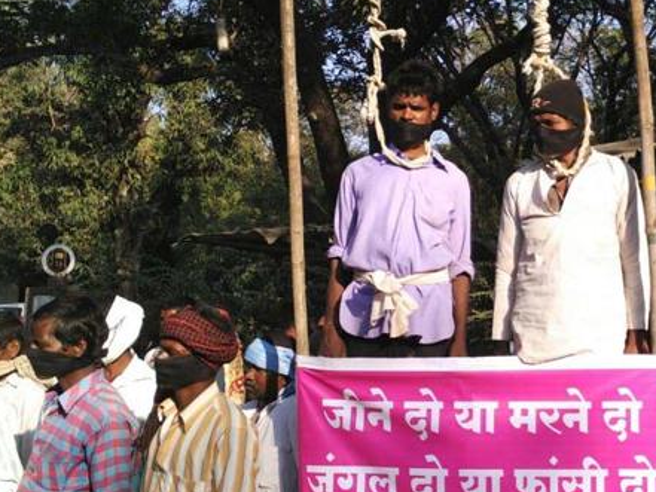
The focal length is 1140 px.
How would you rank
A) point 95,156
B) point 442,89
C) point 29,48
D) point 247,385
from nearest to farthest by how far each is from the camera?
point 442,89 < point 247,385 < point 29,48 < point 95,156

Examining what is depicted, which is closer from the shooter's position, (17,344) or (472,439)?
(472,439)

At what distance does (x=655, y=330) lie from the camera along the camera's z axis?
3688 millimetres

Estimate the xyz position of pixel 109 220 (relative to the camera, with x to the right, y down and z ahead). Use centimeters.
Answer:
(-418, -48, 2206)

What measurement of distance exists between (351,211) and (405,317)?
0.49m

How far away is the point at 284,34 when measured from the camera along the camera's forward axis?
4.30 metres

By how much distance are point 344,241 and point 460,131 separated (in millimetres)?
19830

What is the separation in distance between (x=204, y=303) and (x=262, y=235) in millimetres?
5334

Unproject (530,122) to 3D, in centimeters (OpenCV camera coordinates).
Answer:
(70, -43, 395)

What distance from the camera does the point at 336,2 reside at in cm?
1417

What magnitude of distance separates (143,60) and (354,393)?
10.9 metres

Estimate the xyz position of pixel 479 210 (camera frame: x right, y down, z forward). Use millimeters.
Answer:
(2897, -682, 21708)

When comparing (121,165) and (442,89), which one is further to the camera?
(121,165)

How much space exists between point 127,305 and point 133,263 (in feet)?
56.7

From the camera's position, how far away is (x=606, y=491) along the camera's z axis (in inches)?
141

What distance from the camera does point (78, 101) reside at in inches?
857

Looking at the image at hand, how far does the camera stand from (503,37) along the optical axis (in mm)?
15401

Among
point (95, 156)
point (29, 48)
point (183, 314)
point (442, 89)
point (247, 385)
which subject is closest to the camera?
point (183, 314)

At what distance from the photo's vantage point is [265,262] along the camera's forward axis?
21.4 metres

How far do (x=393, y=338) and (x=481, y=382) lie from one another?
1.37 feet

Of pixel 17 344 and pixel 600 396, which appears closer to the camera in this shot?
pixel 600 396

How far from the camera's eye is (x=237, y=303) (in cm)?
2063

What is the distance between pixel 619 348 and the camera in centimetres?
375
